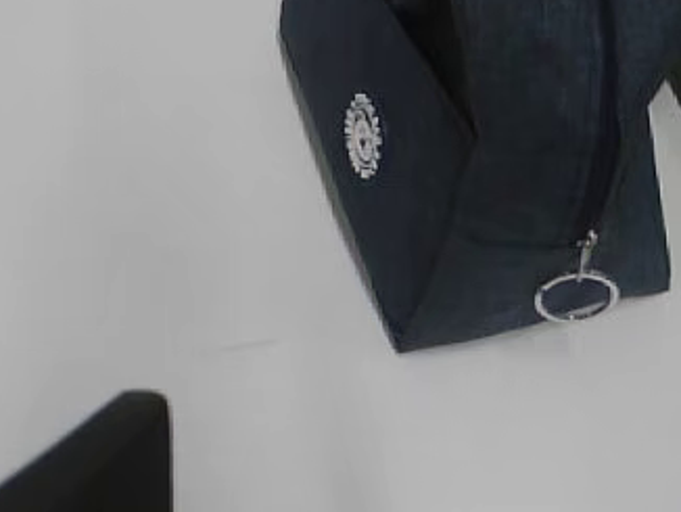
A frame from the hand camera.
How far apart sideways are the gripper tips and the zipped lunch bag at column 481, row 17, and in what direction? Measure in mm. Right 14 millimeters.
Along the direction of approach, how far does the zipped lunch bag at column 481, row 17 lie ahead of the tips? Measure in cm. About 19.1 centimeters.
